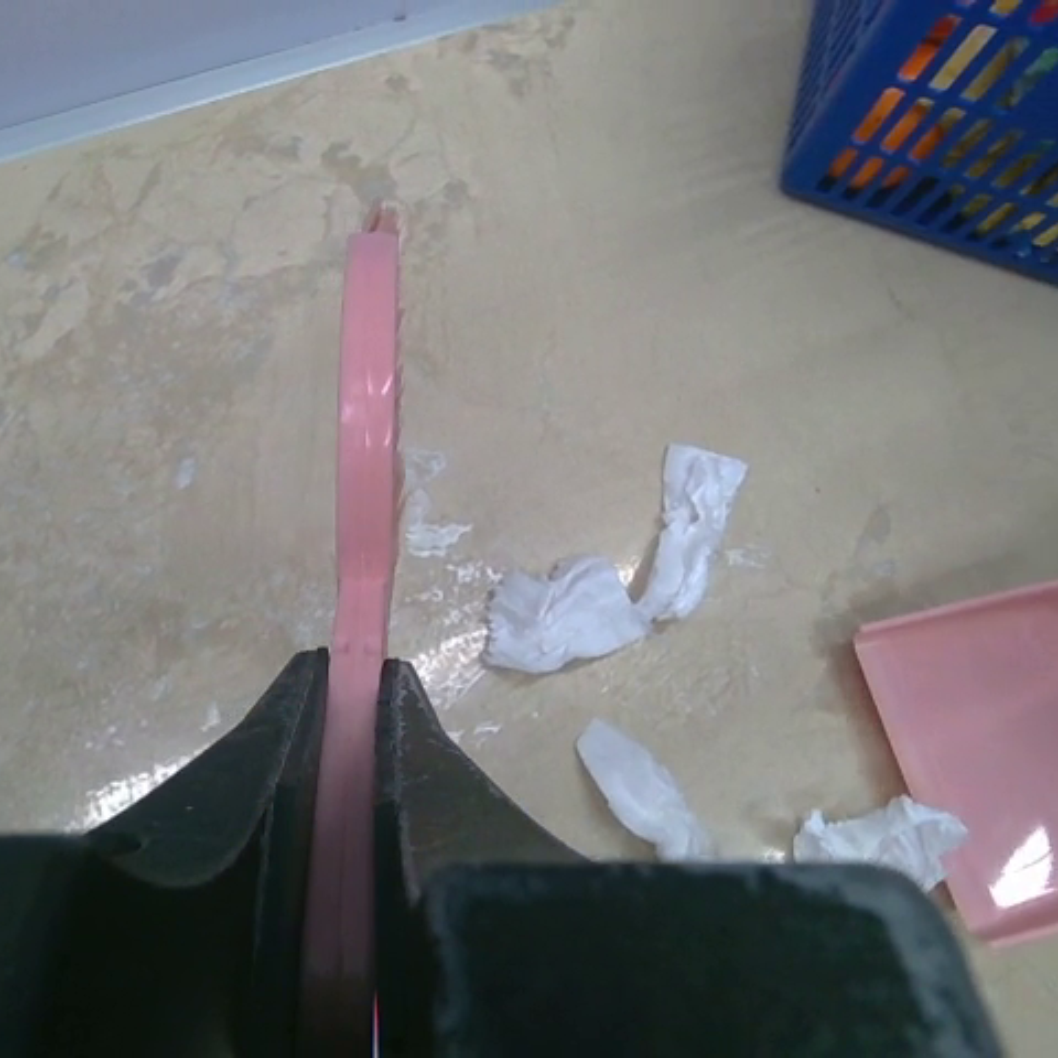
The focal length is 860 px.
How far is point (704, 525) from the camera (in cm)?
42.1
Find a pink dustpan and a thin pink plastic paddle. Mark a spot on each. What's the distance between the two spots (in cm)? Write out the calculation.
Pink dustpan: at (984, 682), depth: about 41.8 cm
Thin pink plastic paddle: at (336, 959), depth: about 9.9 cm
Difference across the image: about 29.5 cm
Depth difference = 41.8 - 9.9 = 31.9 cm
Straight-line distance = sqrt(difference across the image^2 + depth difference^2) = sqrt(29.5^2 + 31.9^2) = 43.4 cm
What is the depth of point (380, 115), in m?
0.493
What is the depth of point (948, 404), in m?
0.474
